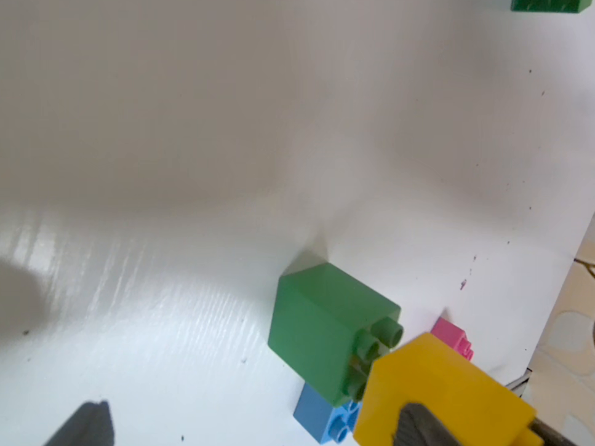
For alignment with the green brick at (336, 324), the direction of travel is right.
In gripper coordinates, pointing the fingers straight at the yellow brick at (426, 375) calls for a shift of 5.6 centimeters to the right and 2.2 centimeters down.
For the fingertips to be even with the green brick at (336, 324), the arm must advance 4.8 centimeters.
